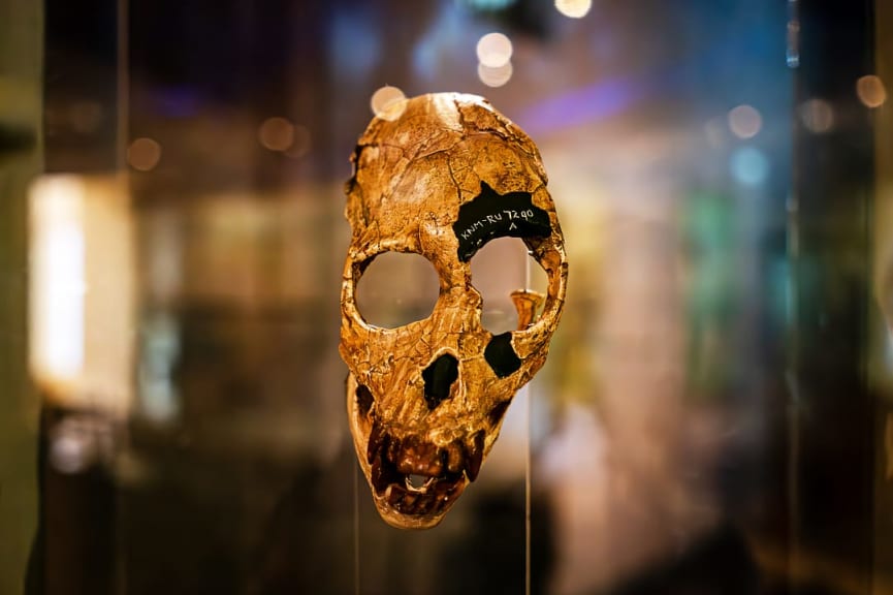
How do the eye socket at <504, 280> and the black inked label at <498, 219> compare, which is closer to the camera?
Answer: the black inked label
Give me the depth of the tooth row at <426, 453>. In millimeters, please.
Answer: 235 mm
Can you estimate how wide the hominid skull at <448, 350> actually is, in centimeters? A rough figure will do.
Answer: 6 cm
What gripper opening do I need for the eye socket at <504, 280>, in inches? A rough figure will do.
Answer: 1 in
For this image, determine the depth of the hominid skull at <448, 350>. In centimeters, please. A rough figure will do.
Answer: 24 cm
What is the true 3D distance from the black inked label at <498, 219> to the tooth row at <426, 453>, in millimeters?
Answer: 63 mm
